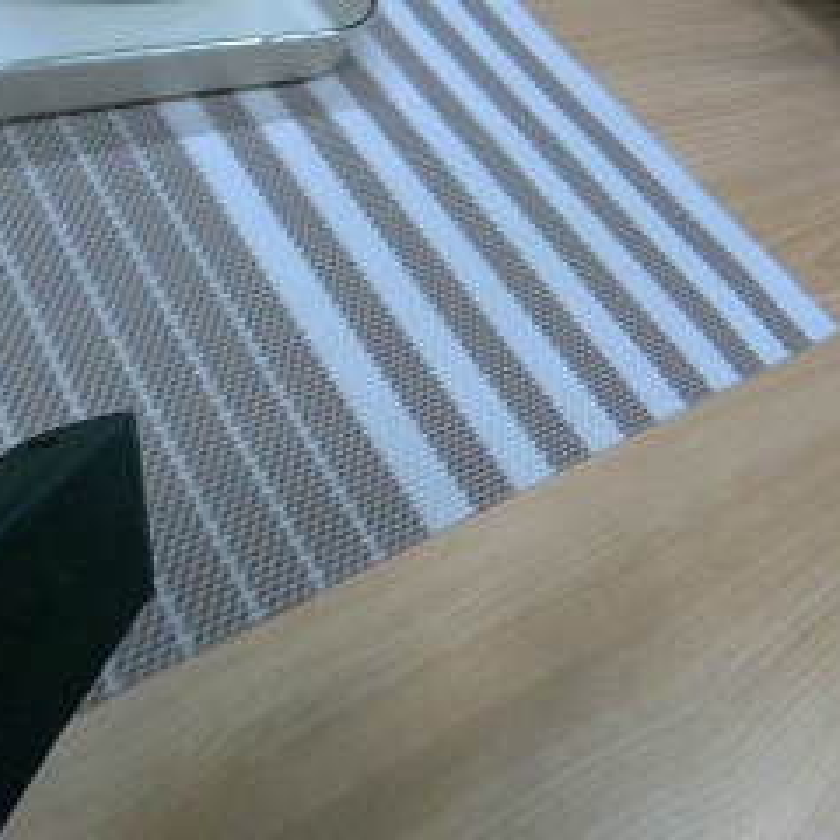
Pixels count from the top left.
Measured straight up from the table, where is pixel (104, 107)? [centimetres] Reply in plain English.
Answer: It's 0.0 centimetres up.
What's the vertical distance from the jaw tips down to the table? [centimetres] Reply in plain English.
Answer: The drop is 4.5 centimetres.
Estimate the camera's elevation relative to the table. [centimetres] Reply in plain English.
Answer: It's 13.7 centimetres up.
